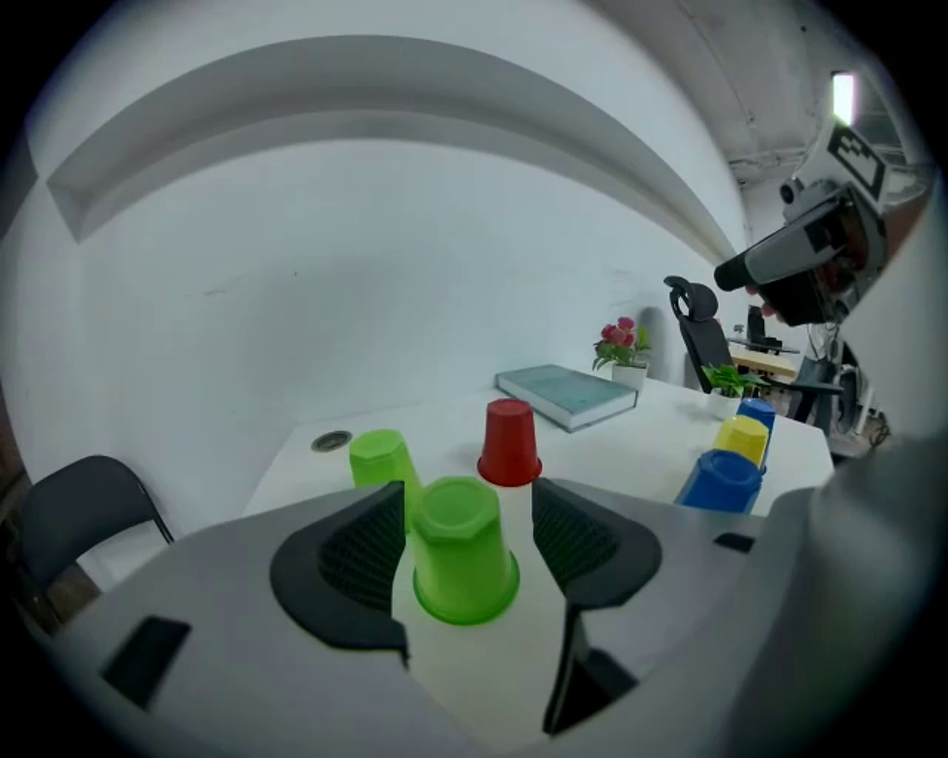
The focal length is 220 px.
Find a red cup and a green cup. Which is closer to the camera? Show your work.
Red cup: pixel (508, 462), depth ≈ 21.4 cm
Green cup: pixel (465, 569), depth ≈ 8.0 cm
Comparison: 8.0 < 21.4
Closer: green cup
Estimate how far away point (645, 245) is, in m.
0.673
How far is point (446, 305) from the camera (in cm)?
44.1
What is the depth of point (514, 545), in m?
0.151
